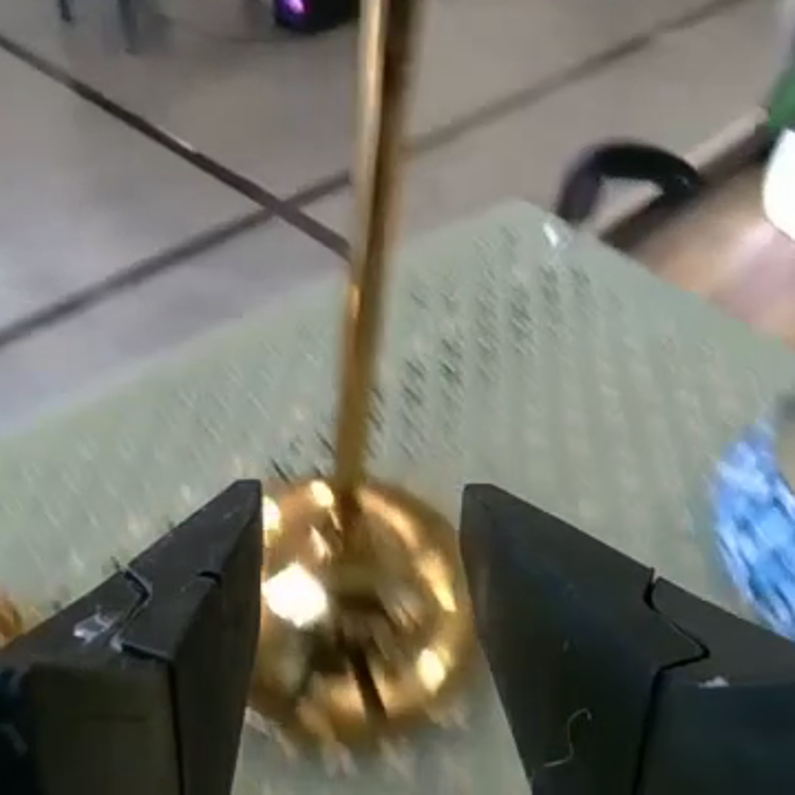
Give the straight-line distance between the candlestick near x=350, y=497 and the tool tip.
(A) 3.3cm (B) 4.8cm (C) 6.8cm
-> (B)
